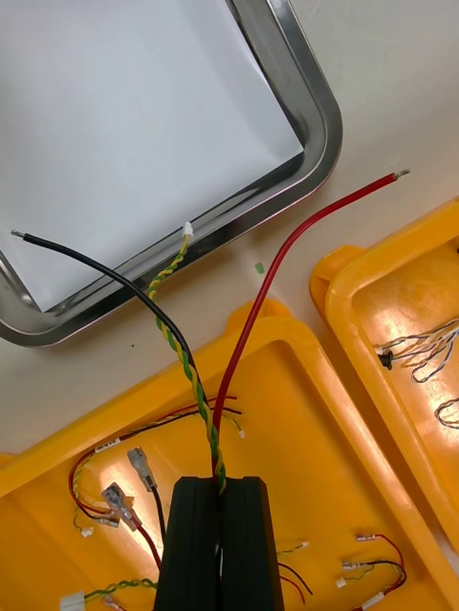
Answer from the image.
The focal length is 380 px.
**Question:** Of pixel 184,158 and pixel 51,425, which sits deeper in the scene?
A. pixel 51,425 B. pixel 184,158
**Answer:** A

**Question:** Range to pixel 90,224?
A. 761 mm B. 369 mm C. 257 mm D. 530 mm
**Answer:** C

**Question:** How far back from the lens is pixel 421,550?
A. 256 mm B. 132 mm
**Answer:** A

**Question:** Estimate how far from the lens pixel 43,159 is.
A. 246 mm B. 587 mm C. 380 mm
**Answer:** A

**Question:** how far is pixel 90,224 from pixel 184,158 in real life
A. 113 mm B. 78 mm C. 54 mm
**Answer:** B

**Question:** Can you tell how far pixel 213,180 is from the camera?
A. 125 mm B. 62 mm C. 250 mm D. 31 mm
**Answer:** C

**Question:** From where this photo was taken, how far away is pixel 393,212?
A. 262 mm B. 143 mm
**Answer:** A

